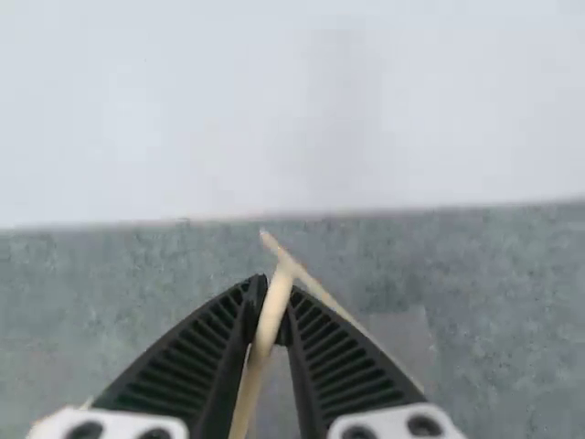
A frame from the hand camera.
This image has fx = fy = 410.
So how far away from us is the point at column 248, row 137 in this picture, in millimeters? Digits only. 356
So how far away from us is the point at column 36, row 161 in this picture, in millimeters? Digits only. 376
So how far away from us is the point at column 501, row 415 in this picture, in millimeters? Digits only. 313
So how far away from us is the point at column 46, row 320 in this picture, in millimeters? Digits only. 350
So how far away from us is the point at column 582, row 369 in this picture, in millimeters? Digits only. 335
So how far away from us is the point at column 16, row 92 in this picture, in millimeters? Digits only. 335
